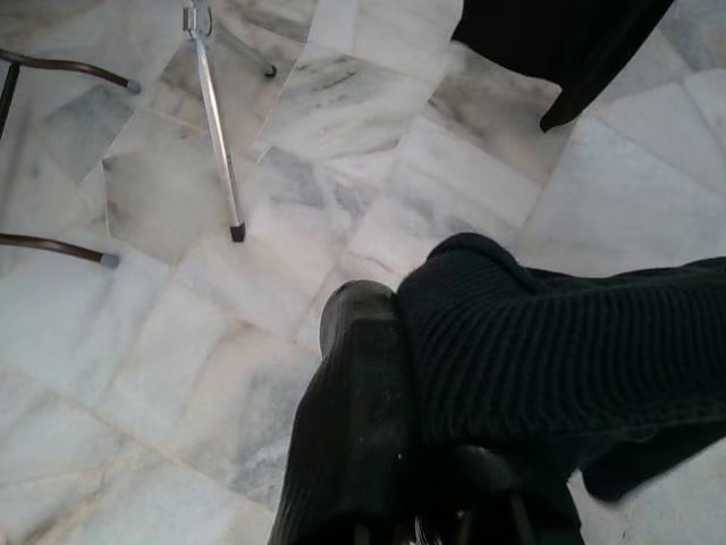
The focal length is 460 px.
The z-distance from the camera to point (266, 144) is 937 mm.
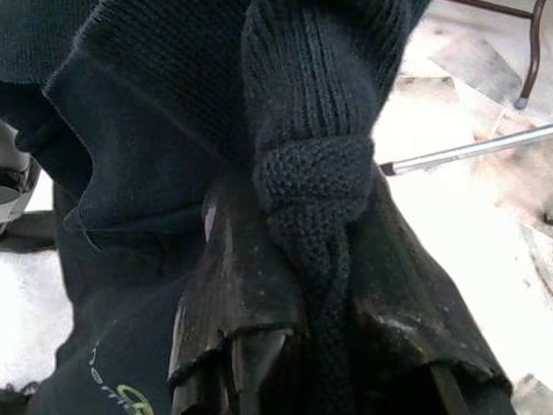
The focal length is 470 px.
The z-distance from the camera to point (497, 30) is 1277 mm.
